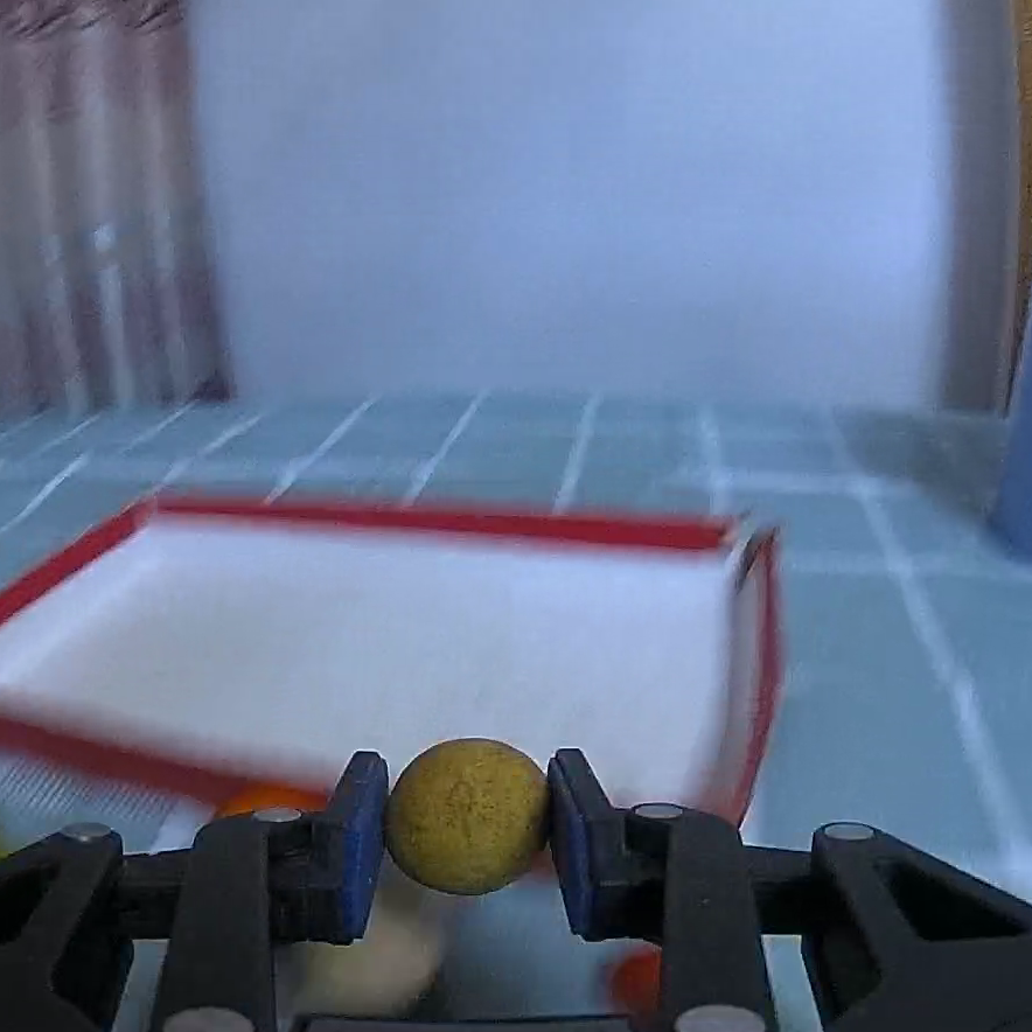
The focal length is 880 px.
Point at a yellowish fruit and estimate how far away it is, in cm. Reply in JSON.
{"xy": [465, 816], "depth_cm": 12.1}
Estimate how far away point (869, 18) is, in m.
0.801
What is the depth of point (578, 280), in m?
1.117
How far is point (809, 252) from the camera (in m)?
0.964
